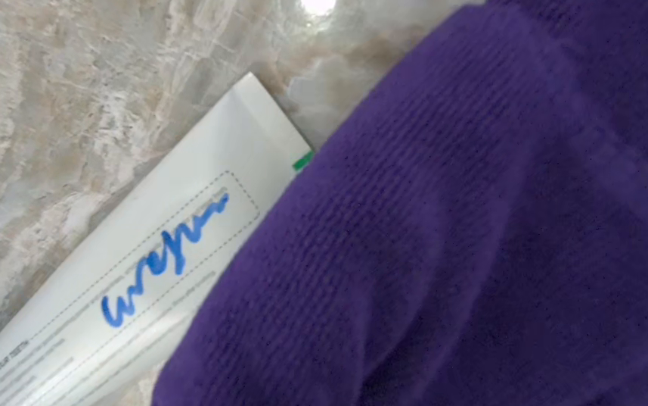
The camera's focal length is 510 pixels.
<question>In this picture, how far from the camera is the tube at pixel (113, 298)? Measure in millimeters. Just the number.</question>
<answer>138</answer>
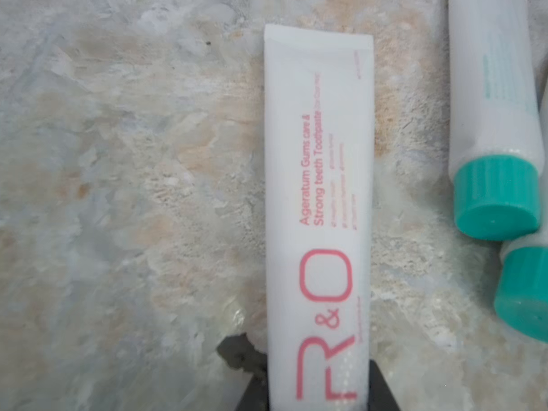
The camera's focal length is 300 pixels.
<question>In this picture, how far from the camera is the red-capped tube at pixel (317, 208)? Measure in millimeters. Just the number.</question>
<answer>87</answer>
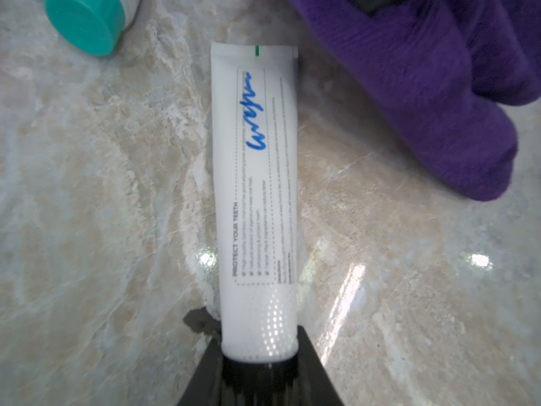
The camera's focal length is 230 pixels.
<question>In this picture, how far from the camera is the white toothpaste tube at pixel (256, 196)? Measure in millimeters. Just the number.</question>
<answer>97</answer>
